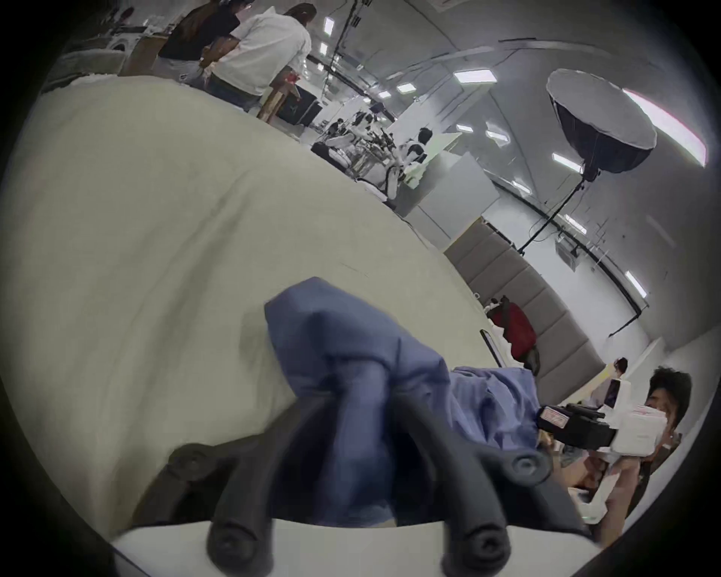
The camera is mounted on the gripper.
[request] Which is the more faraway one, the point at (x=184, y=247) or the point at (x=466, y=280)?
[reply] The farther one is the point at (x=466, y=280).
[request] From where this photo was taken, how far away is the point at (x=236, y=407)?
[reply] Close to 0.085 m.
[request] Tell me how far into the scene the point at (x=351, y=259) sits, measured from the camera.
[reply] Somewhere near 0.296 m.
